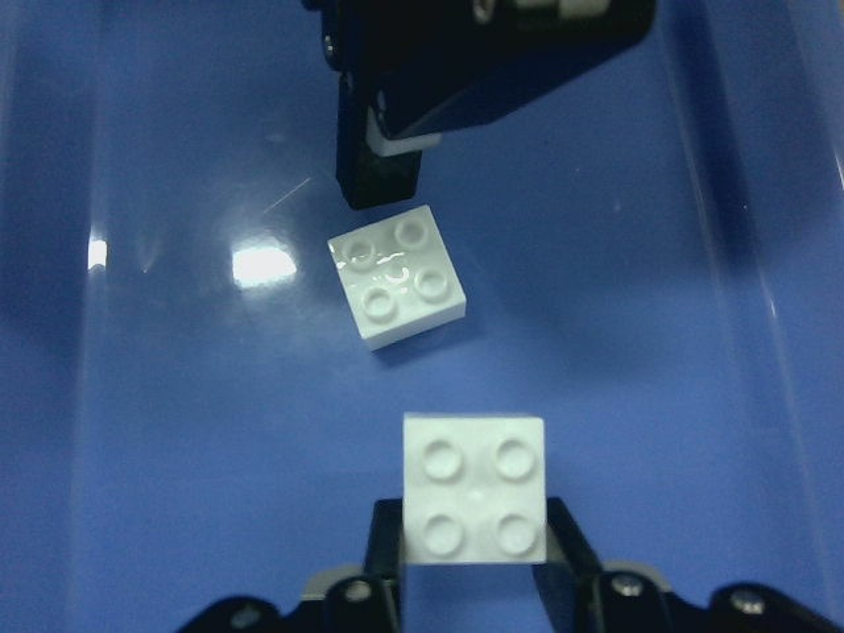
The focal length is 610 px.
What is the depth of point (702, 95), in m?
0.205
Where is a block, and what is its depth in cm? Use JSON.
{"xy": [472, 504], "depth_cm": 13.3}
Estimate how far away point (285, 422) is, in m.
0.186
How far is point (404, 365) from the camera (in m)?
0.189
